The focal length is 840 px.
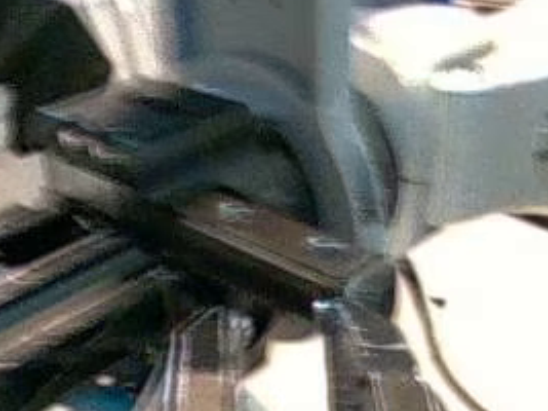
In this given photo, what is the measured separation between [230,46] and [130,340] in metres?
0.069

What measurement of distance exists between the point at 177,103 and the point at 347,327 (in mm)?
86

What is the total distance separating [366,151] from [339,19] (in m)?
0.041

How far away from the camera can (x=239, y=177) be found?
0.543ft

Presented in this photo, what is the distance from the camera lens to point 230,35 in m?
0.176

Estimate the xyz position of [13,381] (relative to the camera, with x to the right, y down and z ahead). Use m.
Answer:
(-0.040, 0.027, 0.124)

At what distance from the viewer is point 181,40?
0.606ft

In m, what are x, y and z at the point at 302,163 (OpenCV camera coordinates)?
(0.006, -0.009, 0.181)

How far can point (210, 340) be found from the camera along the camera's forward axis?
98mm

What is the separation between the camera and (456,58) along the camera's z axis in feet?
0.723

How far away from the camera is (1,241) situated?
164 mm

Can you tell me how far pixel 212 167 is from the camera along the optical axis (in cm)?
15.9

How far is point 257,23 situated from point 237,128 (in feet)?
0.073

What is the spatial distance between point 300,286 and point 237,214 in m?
0.025

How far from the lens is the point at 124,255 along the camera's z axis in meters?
0.150

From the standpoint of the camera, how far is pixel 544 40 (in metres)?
0.231

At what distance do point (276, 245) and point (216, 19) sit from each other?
0.062 meters

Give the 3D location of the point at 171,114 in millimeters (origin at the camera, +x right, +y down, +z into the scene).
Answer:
(-21, -18, 167)
